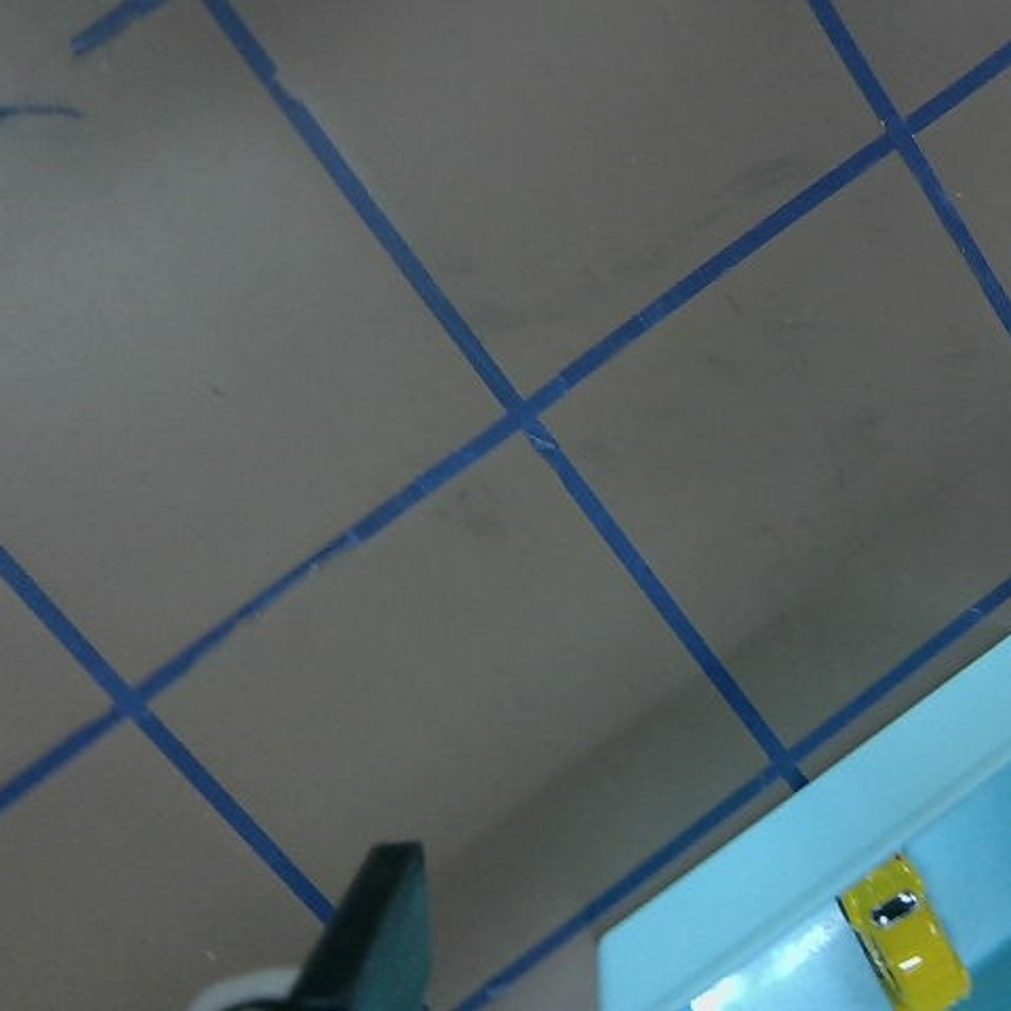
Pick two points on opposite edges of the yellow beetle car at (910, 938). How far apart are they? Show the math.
Actual size ~ 4.4 cm
Edges: (870, 960), (940, 922)
Size in pixels = sqrt((940 - 870)**2 + (960 - 922)**2) = 80 px
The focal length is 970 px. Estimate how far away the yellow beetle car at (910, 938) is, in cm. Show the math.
Distance from the camera = focal length * actual size / size in pixels = 970 * 4.4 / 80 = 53.4 cm
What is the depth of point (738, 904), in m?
0.48
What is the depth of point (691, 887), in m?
0.53
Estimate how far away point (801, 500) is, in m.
0.52
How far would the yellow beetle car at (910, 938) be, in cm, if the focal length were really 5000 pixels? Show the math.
Distance from the camera = focal length * actual size / size in pixels = 5000 * 4.4 / 80 = 275.0 cm
